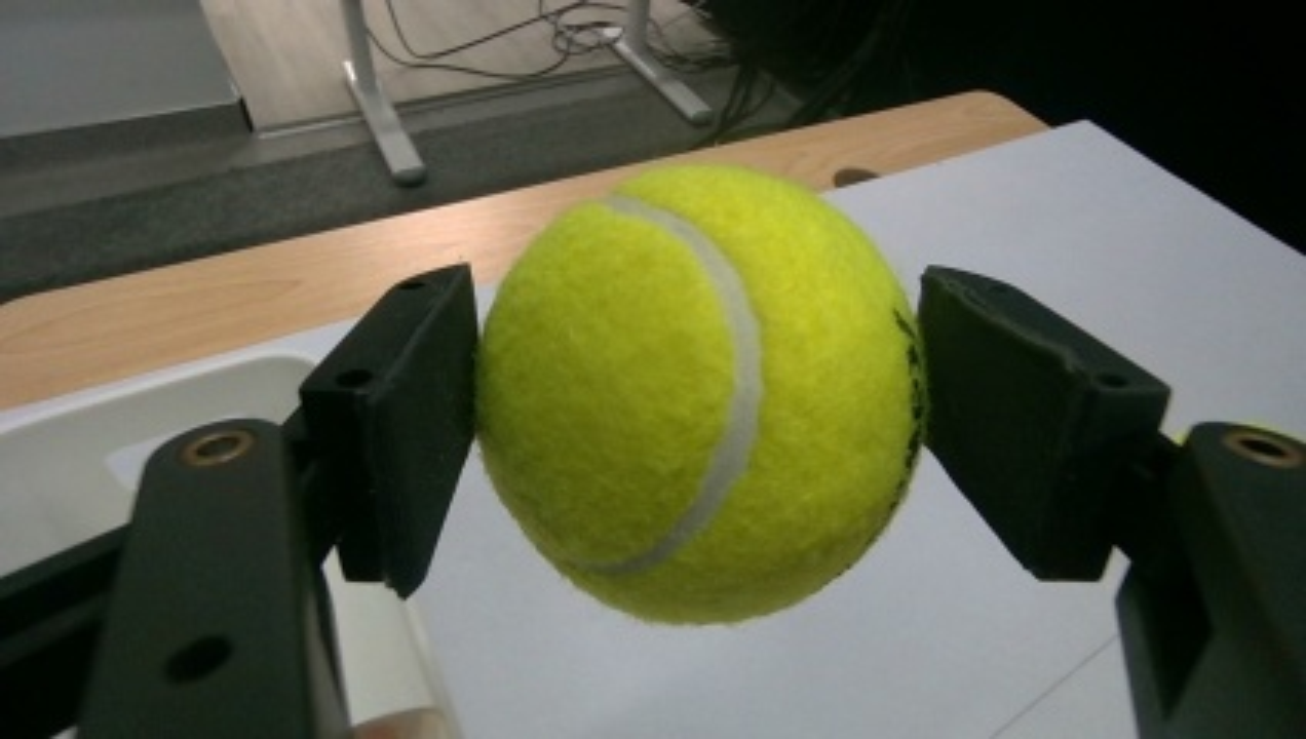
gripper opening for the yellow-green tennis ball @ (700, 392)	6.5 cm.
